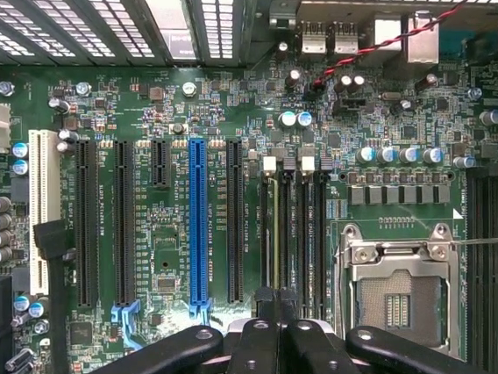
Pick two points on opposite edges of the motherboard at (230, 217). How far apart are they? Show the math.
Real span ≈ 26.4 cm
Endpoints: (9, 227), (467, 207)
Apparent span = √((467 − 9)² + (227 − 207)²) = 458 px
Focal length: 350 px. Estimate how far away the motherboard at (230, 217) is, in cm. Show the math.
Depth = focal length × real span / apparent span = 350 × 26.4 / 458 = 20.2 cm
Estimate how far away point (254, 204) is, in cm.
19.8
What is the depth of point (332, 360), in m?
0.086
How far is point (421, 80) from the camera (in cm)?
20.2
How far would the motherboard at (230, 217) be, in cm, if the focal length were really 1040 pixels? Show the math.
Depth = focal length × real span / apparent span = 1040 × 26.4 / 458 = 59.9 cm
